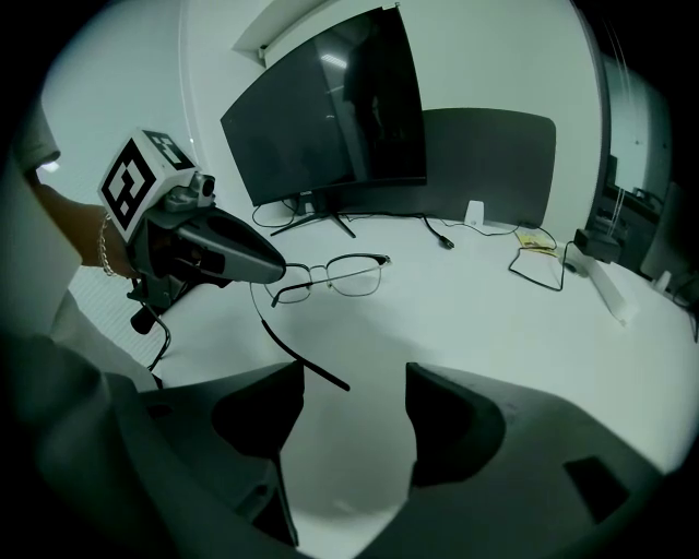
In camera coordinates, the spot at 318,384 has a depth of 0.134m.
The distance from the camera to the spot at 304,418 is 0.111m.
From the spot at 328,290 to the spot at 318,384 it is 0.132m.
Comparing the spot at 380,319 and the spot at 328,290, the smaller distance from the camera belongs to the spot at 380,319.
In the real scene, the spot at 285,355 and the spot at 304,418 are separated by 0.071m, point to point.
Of the spot at 285,355 and the spot at 407,189, the one sitting further away is the spot at 407,189.
